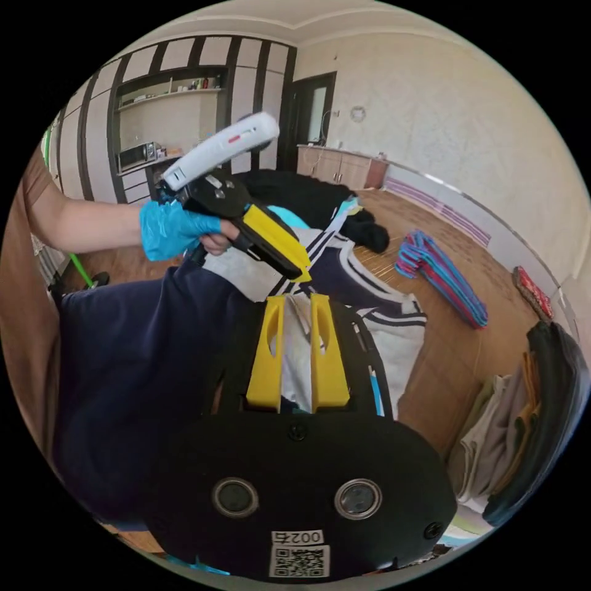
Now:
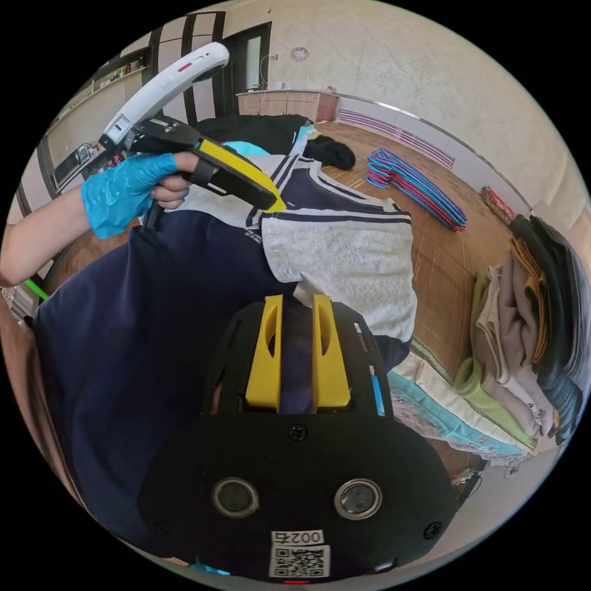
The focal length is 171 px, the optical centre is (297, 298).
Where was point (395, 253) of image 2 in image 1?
[396, 363]
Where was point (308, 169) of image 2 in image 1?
[339, 249]
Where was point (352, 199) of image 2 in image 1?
[373, 291]
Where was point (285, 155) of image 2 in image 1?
[322, 230]
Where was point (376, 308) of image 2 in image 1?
hidden
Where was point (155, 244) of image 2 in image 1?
[182, 294]
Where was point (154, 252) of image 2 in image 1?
[179, 302]
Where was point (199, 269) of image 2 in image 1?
[212, 334]
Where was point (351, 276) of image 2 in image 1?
hidden
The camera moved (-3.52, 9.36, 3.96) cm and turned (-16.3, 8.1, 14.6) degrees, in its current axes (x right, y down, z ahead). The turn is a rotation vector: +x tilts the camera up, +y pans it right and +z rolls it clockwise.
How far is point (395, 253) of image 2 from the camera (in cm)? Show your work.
In image 1: (396, 363)
Lens distortion: too large to triangulate
Depth ≈ 37.4 cm
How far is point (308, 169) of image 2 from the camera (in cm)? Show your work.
In image 1: (339, 249)
Lens distortion: too large to triangulate
Depth ≈ 56.4 cm
